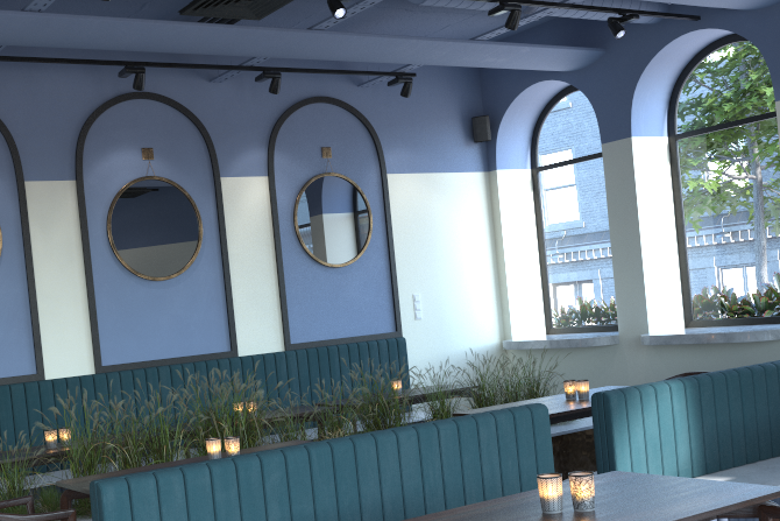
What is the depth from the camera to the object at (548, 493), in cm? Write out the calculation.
Edges: (549, 473), (552, 514)
Physical size parallel to the image plane ≈ 13.3 cm
Apparent size = √((552 - 549)² + (514 - 473)²) = 41 px
Focal length ≈ 1030 px
Depth = focal length × physical size / apparent size = 1030 × 13.3 / 41 = 334.1 cm
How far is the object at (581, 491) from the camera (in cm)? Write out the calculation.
Edges: (581, 471), (582, 512)
Physical size parallel to the image plane ≈ 12.9 cm
Apparent size = √((582 - 581)² + (512 - 471)²) = 41 px
Depth = focal length × physical size / apparent size = 1030 × 12.9 / 41 = 324.1 cm
